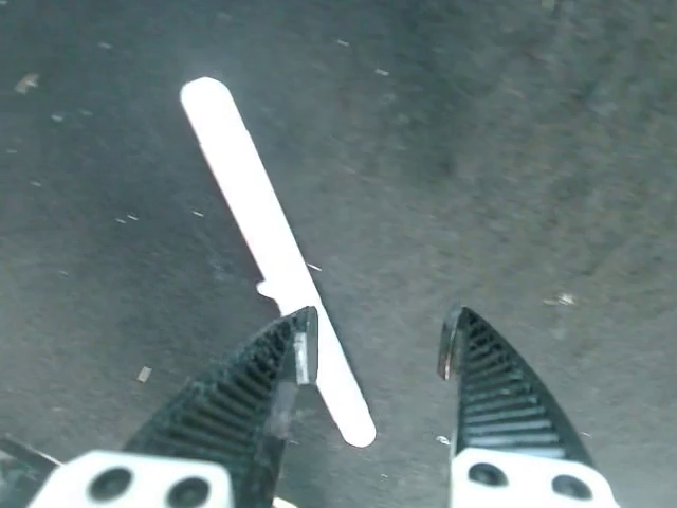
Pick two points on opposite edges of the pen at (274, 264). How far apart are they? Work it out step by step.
Real span ≈ 1.6 cm
Opposite edges: (260, 271), (301, 254)
Span in the image = √((301 − 260)² + (271 − 254)²) = 44 px
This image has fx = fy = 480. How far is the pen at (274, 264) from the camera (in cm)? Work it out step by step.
Distance from the camera = focal length × real span / span in the image = 480 × 1.6 / 44 = 17.5 cm
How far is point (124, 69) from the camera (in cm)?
14.6
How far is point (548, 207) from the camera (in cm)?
15.9
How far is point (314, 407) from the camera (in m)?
0.200
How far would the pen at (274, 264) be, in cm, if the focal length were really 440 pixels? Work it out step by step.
Distance from the camera = focal length × real span / span in the image = 440 × 1.6 / 44 = 16.0 cm
